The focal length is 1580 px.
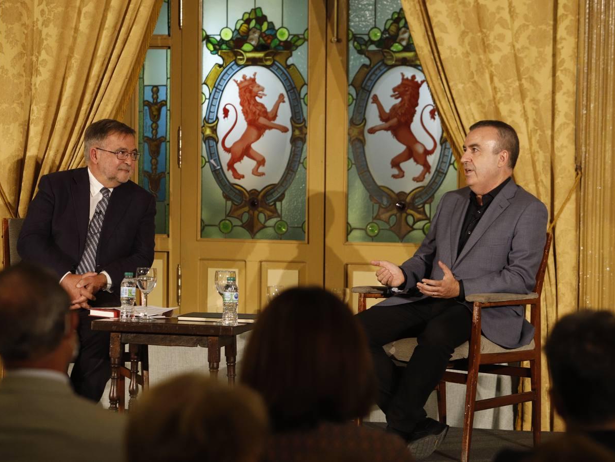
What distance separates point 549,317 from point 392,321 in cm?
119

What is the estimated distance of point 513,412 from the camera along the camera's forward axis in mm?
7836

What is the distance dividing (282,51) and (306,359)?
7034 millimetres

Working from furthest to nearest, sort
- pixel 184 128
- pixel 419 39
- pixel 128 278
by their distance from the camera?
pixel 184 128
pixel 419 39
pixel 128 278

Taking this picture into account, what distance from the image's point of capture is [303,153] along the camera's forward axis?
9469mm

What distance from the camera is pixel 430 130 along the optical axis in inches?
361

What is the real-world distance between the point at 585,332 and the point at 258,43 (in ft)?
22.9

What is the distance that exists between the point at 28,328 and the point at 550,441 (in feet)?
4.06

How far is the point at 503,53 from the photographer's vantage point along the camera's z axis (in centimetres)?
775

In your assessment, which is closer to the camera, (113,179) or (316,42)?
(113,179)

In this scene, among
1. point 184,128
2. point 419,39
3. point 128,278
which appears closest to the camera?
point 128,278

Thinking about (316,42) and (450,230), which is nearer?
(450,230)

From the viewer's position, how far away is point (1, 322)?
289 centimetres

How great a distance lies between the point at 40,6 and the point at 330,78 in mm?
1734

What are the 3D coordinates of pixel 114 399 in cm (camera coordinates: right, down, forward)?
(-79, 69, 648)

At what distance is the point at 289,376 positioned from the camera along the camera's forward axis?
8.31 ft

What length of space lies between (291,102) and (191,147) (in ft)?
2.23

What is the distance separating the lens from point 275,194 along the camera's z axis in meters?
9.56

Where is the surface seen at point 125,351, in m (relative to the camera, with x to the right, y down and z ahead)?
(-0.88, 0.58, 7.67)

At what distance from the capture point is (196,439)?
73.4 inches

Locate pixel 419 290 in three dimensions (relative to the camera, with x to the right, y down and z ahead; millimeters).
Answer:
(488, 258, 6891)

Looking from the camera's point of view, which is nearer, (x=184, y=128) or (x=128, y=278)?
(x=128, y=278)

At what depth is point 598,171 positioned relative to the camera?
7.55 m
